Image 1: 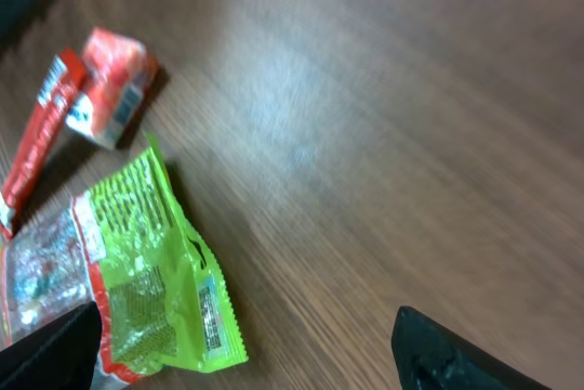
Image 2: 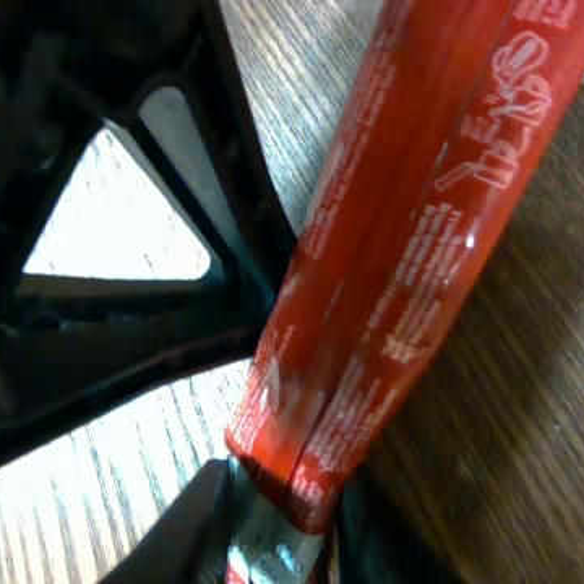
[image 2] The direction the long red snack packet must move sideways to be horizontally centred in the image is left.
